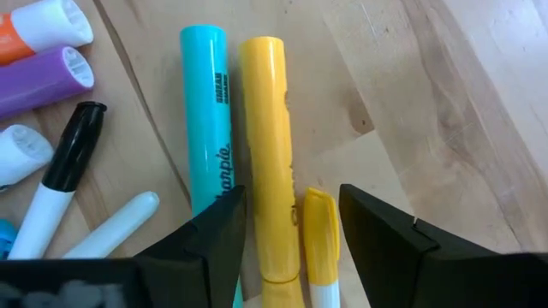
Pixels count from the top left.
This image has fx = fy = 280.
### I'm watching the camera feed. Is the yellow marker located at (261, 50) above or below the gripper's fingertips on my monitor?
above

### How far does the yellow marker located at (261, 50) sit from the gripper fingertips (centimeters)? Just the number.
5.9

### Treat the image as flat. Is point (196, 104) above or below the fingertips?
above

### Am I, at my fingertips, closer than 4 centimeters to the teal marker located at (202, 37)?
no

